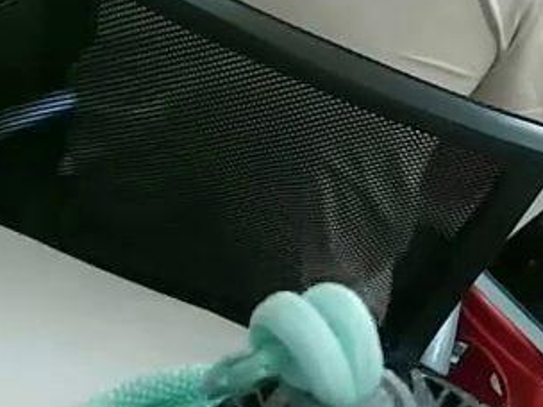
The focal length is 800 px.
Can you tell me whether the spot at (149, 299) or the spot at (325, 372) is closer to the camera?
the spot at (325, 372)
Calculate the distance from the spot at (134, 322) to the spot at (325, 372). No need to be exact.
0.41 m
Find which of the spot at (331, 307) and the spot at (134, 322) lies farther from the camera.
the spot at (134, 322)
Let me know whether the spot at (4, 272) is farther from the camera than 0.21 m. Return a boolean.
true
